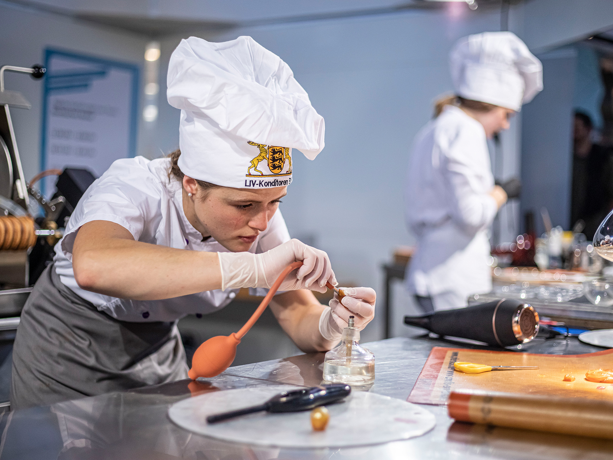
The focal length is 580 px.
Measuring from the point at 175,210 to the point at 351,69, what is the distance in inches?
134

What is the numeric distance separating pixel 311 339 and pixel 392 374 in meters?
0.24

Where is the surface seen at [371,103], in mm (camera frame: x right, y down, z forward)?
(489, -954, 4376)

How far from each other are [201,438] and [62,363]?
27.4 inches

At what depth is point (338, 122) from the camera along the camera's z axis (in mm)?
4454

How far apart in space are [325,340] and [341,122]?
135 inches

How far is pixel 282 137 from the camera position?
108 centimetres

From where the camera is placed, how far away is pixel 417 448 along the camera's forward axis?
2.13 ft

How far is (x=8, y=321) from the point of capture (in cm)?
146

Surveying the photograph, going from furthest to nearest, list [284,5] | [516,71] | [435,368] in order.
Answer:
[284,5]
[516,71]
[435,368]

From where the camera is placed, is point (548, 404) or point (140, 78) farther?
point (140, 78)

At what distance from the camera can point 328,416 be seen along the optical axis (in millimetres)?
717

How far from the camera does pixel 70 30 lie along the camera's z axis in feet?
14.7

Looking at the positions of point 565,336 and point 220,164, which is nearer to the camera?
point 220,164

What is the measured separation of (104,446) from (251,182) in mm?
585

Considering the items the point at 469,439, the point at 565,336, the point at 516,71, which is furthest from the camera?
the point at 516,71

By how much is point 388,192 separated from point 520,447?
149 inches

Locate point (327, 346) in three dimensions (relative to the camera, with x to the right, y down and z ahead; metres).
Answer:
(0.04, 0.24, 1.20)

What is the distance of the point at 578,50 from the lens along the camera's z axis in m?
3.46

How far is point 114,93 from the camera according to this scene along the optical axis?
15.8ft

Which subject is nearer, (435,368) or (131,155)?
(435,368)

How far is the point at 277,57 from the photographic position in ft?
3.90

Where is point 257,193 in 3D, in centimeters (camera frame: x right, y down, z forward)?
(-10, -7, 115)
